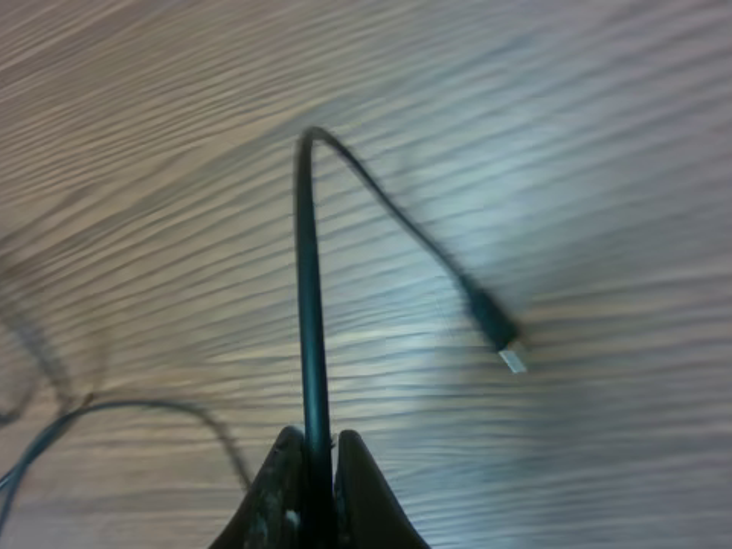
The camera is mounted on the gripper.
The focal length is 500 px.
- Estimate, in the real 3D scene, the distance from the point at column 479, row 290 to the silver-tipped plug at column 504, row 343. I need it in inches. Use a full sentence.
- The point at column 479, row 290 and the silver-tipped plug at column 504, row 343 are 1.1 inches apart.
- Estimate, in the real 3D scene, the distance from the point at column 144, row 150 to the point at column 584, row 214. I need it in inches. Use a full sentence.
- The point at column 144, row 150 and the point at column 584, row 214 are 9.5 inches apart.
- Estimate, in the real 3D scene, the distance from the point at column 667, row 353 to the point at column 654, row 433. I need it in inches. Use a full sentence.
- The point at column 667, row 353 and the point at column 654, row 433 are 1.4 inches apart.
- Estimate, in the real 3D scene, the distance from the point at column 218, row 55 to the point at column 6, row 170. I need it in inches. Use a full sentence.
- The point at column 218, row 55 and the point at column 6, row 170 are 6.7 inches apart.
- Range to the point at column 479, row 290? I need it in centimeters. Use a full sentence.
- From the lens, the point at column 479, row 290 is about 24.1 centimeters away.
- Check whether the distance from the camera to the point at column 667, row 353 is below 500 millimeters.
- yep
